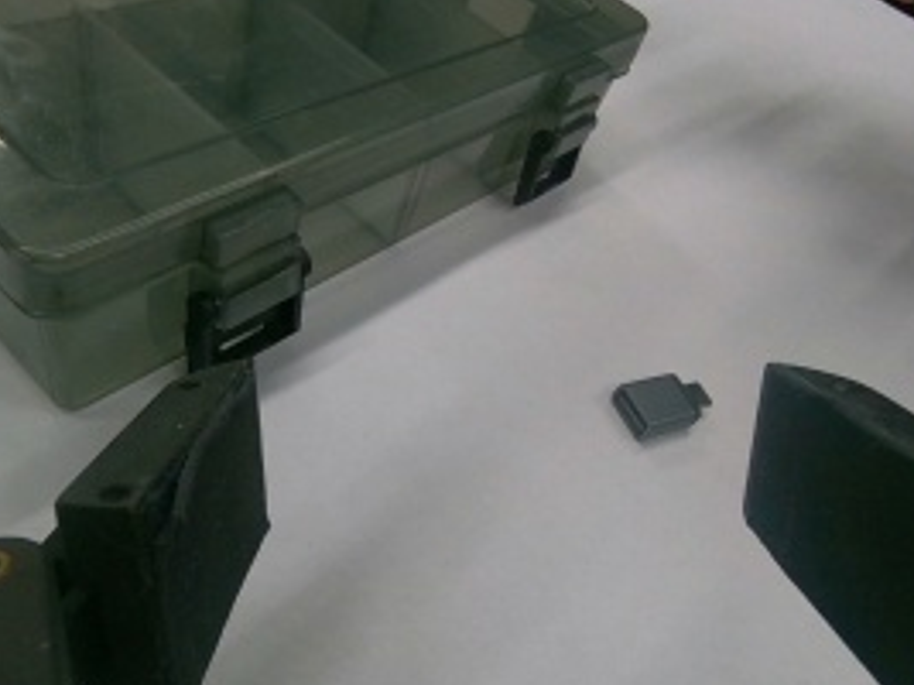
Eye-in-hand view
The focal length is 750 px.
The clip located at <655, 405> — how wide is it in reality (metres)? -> 0.016 m.
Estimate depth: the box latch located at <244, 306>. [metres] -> 0.146 m.
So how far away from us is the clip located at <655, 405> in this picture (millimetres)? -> 188 mm.
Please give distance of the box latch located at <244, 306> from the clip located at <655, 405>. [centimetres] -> 10.4 cm.
